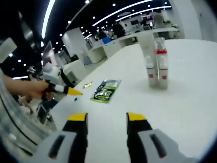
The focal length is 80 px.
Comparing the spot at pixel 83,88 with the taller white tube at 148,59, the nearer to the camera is the taller white tube at 148,59.
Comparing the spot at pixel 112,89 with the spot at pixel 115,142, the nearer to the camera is the spot at pixel 115,142.
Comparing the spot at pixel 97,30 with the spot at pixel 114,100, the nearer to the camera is the spot at pixel 114,100.
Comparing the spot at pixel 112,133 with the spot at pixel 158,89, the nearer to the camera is the spot at pixel 112,133.
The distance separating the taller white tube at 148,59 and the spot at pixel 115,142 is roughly 10.3 inches.
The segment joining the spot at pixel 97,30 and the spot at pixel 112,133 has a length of 249.8 inches.
